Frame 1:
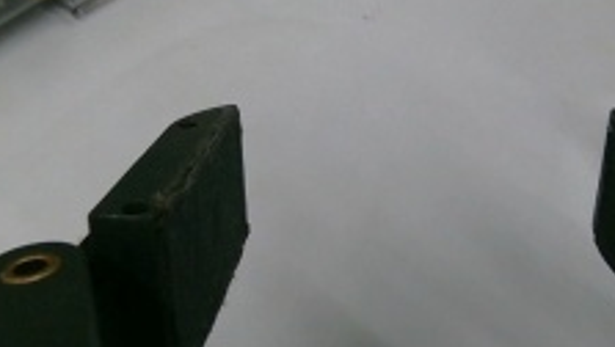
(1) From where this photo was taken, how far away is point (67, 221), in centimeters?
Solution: 16.7 centimetres
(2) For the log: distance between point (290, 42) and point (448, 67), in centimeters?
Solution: 5.3 centimetres
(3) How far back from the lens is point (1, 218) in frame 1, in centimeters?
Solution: 16.8 centimetres
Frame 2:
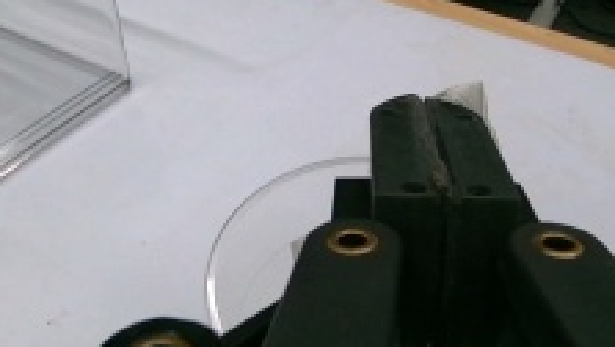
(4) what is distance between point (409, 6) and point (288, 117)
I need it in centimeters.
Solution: 17.1 centimetres
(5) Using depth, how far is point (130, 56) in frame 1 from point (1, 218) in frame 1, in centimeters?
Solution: 6.3 centimetres
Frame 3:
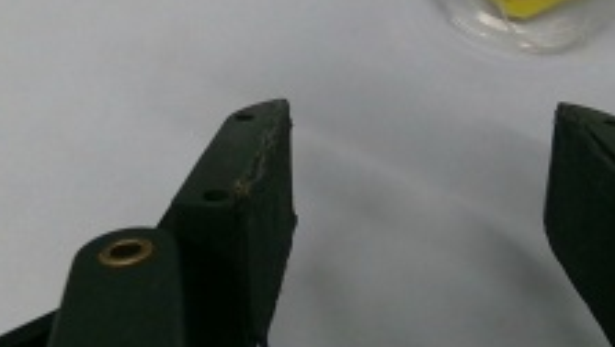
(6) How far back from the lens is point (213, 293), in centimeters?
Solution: 7.0 centimetres
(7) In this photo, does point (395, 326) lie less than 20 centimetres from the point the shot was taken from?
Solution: Yes
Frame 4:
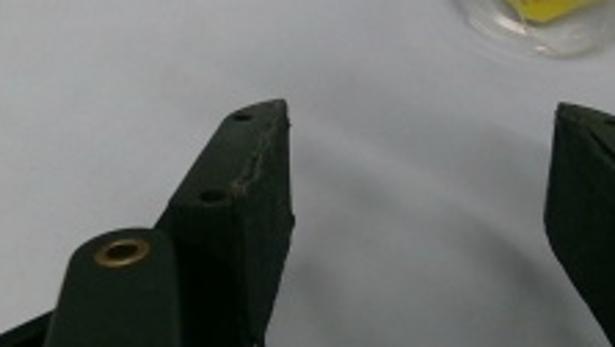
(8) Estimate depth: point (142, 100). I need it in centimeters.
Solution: 13.7 centimetres
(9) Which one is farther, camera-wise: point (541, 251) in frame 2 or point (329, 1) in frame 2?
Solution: Point (329, 1) in frame 2
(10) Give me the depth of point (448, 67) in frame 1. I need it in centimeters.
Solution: 19.2 centimetres
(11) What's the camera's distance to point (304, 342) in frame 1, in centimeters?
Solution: 14.7 centimetres
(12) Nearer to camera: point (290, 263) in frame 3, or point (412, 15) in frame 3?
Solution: Point (290, 263) in frame 3
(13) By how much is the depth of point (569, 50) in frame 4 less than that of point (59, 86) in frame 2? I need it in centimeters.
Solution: 14.9 centimetres
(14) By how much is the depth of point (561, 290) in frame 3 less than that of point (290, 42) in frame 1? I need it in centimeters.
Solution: 9.2 centimetres
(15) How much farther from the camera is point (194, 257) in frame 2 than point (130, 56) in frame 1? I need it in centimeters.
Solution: 4.6 centimetres
